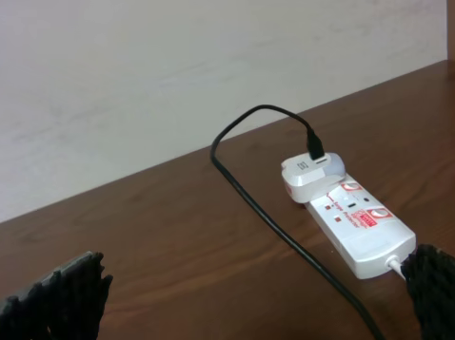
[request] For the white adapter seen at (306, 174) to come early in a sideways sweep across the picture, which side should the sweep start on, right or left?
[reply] right
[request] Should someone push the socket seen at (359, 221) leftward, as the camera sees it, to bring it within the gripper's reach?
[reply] yes
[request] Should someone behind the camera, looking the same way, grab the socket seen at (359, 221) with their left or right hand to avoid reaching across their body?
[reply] right
